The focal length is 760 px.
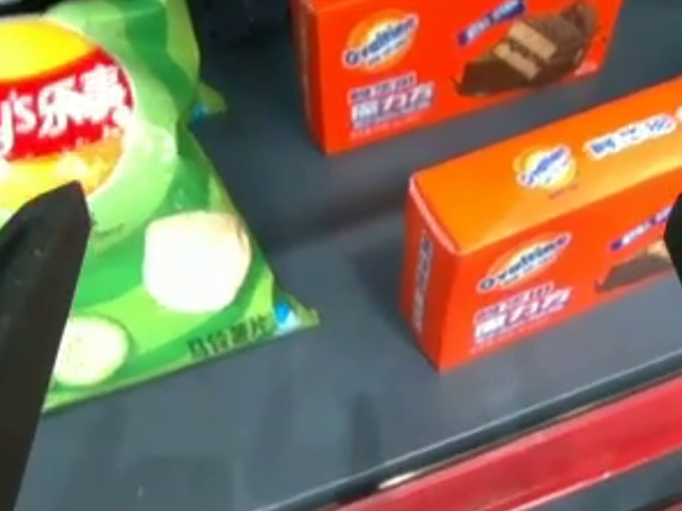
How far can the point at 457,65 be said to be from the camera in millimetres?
413

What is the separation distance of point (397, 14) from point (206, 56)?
16.8 centimetres

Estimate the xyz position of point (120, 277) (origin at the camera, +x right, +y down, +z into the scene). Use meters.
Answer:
(-0.090, 0.009, 0.307)

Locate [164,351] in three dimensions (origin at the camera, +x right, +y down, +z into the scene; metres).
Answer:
(-0.077, 0.042, 0.331)

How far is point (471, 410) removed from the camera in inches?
13.60

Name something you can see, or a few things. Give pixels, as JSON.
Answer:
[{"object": "green chip bag", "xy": [95, 187]}]

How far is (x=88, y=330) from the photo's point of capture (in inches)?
12.28

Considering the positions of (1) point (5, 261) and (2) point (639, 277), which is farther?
(2) point (639, 277)

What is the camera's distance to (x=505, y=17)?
1.315ft

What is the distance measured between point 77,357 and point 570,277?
21.3 cm

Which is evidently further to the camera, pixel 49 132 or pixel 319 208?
pixel 319 208

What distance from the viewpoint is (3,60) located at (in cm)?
27.9

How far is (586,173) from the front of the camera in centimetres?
28.6

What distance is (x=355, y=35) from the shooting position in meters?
0.366

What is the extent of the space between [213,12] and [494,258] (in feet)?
0.897

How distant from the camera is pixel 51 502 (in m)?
0.331

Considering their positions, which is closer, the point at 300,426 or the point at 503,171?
the point at 503,171

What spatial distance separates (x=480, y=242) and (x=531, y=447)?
11.8cm
